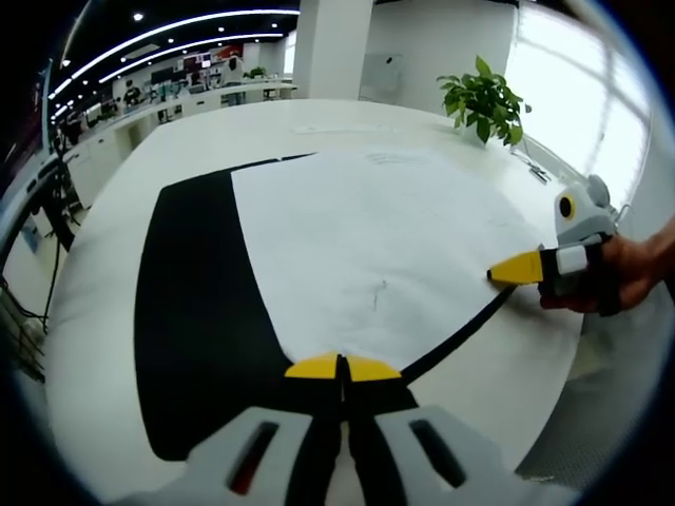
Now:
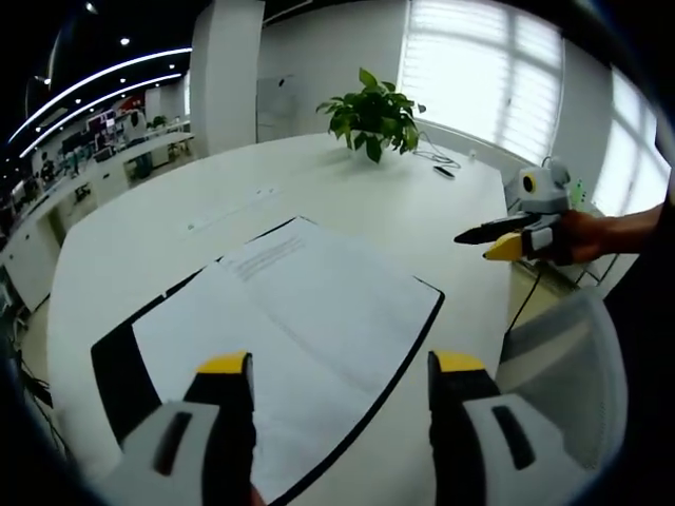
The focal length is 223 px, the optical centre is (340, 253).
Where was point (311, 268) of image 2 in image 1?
[436, 178]
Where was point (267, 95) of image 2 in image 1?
[372, 70]
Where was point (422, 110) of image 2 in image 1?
[528, 110]
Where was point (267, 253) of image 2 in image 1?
[394, 158]
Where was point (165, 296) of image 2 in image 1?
[279, 160]
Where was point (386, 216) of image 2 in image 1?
[493, 178]
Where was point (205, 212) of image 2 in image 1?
[324, 125]
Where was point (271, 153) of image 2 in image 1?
[384, 109]
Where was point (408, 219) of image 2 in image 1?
[511, 188]
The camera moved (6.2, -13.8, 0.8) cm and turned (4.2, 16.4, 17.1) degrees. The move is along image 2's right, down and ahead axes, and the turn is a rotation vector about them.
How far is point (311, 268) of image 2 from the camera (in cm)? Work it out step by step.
Match in image 1: (436, 178)
Lens distortion: too large to triangulate
Depth ≈ 32.9 cm
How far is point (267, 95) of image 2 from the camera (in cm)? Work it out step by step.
Match in image 1: (372, 70)
Lens distortion: too large to triangulate
Depth ≈ 262.0 cm
